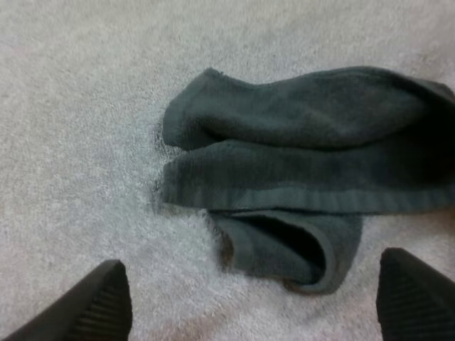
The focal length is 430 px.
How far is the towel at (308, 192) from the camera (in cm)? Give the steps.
Actual span ≈ 17.1 cm
Endpoints: (308, 74), (308, 292)
Span in pixels = 292 - 74 = 218 px
Distance = focal length × actual span / span in pixels = 430 × 17.1 / 218 = 33.7 cm
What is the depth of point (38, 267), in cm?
27.3
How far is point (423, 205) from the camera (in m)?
0.329
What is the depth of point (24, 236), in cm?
28.0
